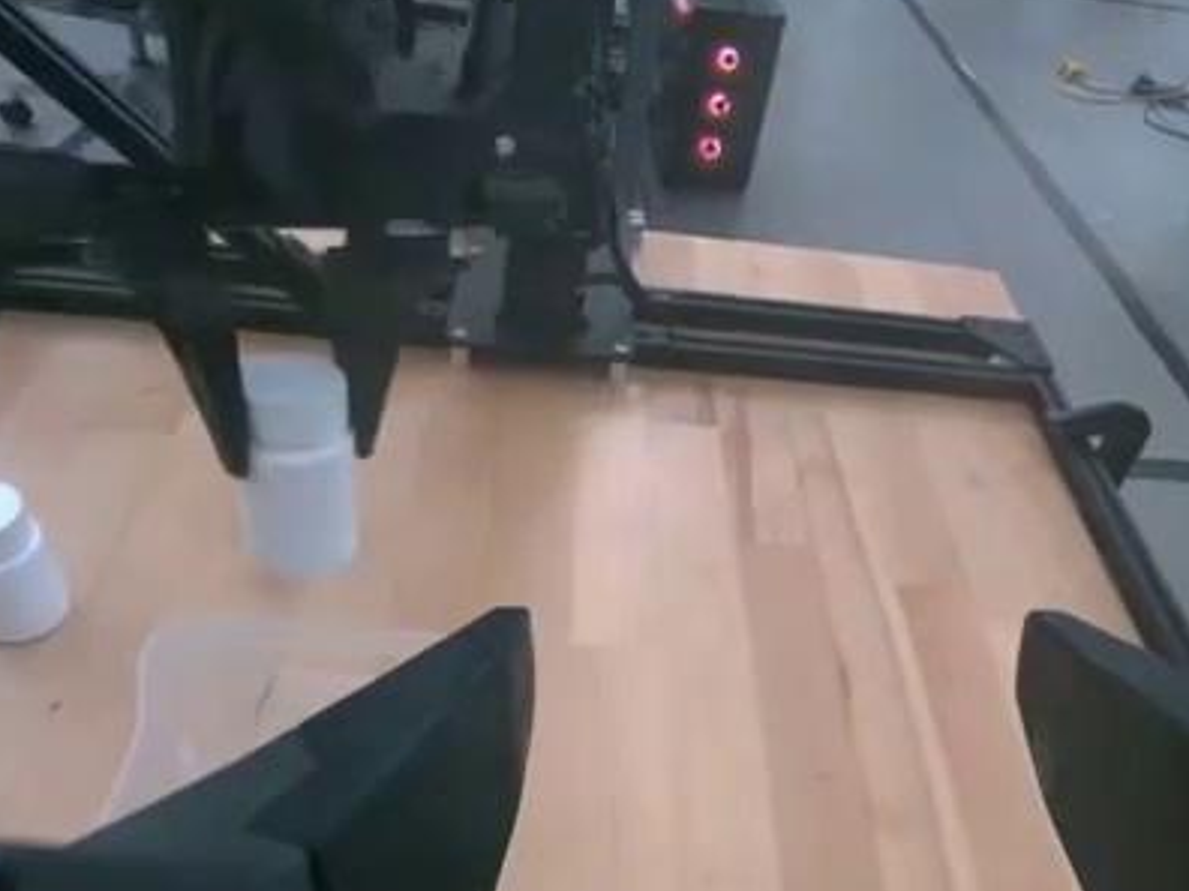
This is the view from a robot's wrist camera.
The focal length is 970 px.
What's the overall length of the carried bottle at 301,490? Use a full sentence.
Physically, the carried bottle at 301,490 is about 0.079 m in length.
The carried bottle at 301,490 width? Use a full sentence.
Side to side, the width of the carried bottle at 301,490 is about 0.035 m.
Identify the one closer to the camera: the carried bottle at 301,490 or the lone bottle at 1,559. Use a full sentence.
Out of the carried bottle at 301,490 and the lone bottle at 1,559, closest to the camera is the carried bottle.
